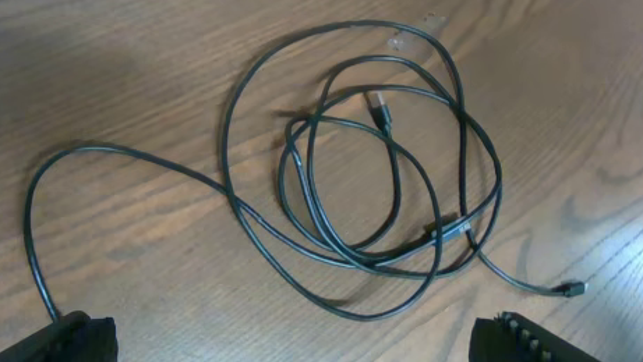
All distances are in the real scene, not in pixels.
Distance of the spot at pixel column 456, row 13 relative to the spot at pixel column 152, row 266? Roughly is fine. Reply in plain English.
Around 0.39 metres.

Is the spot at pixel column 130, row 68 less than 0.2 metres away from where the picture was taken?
Nope.

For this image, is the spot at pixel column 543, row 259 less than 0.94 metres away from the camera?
Yep.

